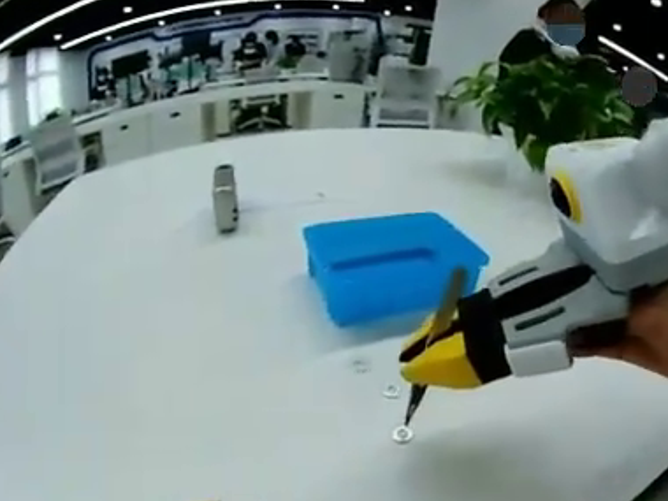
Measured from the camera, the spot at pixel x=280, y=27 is 186.3 inches away.
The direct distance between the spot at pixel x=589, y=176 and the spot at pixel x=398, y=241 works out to 12.3 inches.
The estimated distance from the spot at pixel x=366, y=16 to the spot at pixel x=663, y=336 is 233.6 inches.
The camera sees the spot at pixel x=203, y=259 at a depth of 18.0 inches.
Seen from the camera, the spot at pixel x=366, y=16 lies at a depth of 190.3 inches.
